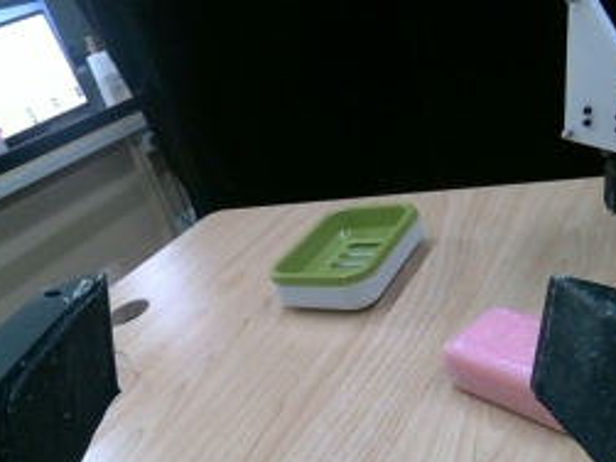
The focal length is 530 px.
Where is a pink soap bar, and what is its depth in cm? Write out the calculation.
Pixel: (489, 355)
Edges: (497, 404), (534, 319)
Apparent span = sqrt((534 - 497)**2 + (404 - 319)**2) = 93 px
Actual span ~ 5.3 cm
Distance from the camera = focal length * actual span / apparent span = 530 * 5.3 / 93 = 30.2 cm
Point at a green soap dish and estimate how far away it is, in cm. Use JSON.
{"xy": [325, 261], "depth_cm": 49.7}
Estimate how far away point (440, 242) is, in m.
0.483
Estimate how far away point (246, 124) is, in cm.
102.9
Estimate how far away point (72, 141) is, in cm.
146.8
